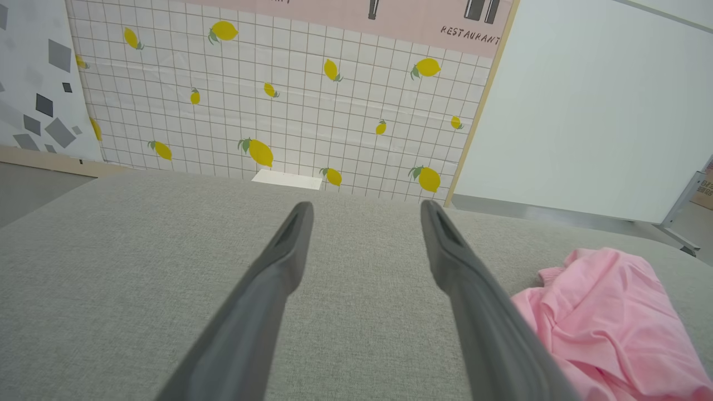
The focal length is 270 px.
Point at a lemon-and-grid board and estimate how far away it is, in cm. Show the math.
Position in the image: (231, 92)
Edges: (81, 75), (471, 123)
Size in the image = sqrt((471 - 81)^2 + (123 - 75)^2) = 393 px
Physical size: about 124.4 cm
Distance = focal length * physical size / size in the image = 270 * 124.4 / 393 = 85.5 cm
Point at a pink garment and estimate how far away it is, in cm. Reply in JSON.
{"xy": [600, 315], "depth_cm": 20.6}
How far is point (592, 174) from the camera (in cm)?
106.9
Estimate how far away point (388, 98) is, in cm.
83.0
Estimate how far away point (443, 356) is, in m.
0.213
